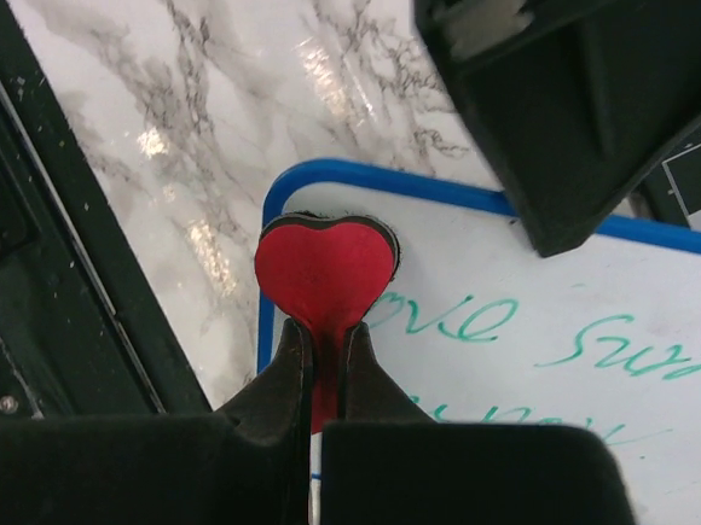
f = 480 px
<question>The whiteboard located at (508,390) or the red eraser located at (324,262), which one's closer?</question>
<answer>The closer one is the red eraser.</answer>
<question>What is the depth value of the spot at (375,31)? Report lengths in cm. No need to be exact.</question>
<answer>30 centimeters from the camera.</answer>
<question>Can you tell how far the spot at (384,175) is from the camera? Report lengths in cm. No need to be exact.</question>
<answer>13 centimeters, roughly.</answer>
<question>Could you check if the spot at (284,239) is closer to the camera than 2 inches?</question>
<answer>no</answer>
